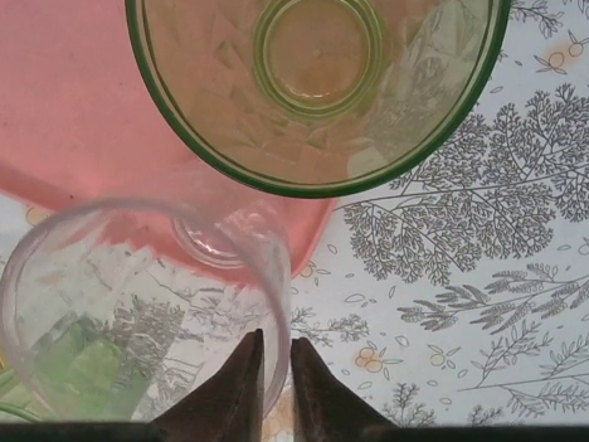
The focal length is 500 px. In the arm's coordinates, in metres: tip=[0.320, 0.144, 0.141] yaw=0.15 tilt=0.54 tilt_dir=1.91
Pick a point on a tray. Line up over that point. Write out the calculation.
Tray: pixel (4, 83)
Where the gripper would land: (307, 241)
Offset right in the picture ~ -0.157 m
Offset up in the picture ~ 0.078 m
Picture right, in the arm's axes = (cos(yaw), sin(yaw)) = (cos(0.15), sin(0.15)) = (0.989, 0.149)
Picture up, in the arm's axes = (-sin(yaw), cos(yaw)) = (-0.149, 0.989)
Move = offset right * picture right + offset up * picture up = -0.157 * (0.989, 0.149) + 0.078 * (-0.149, 0.989) = (-0.167, 0.054) m
Goal = tip + move = (0.320, 0.144) + (-0.167, 0.054) = (0.153, 0.198) m
Distance to move = sqrt((-0.167)**2 + 0.054**2) = 0.176 m
Lined up before moving (within 0.02 m)? 0.176 >= 0.02, so no
